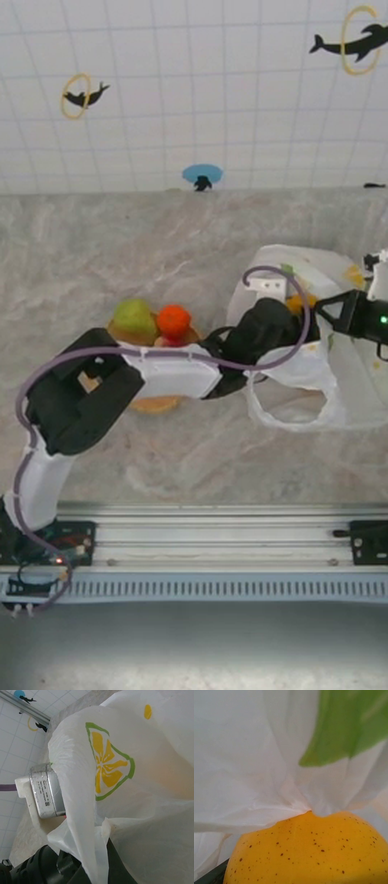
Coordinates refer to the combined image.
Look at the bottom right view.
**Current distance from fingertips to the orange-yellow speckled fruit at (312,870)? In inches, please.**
Approx. 1.3 inches.

